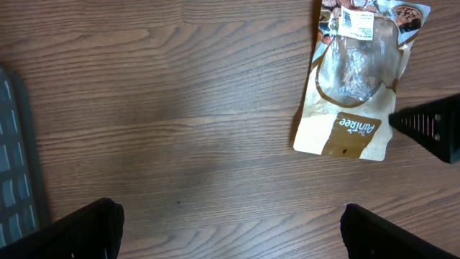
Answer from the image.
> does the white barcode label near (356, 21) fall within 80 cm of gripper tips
Yes
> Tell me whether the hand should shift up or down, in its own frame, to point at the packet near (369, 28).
Up
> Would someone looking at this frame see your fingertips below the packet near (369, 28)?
Yes
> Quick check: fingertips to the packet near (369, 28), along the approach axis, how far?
0.29 m
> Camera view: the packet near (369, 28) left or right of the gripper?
Right
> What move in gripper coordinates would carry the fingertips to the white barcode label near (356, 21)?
0.18 m right, then 0.07 m up, then 0.29 m forward
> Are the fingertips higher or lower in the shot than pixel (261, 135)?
Lower
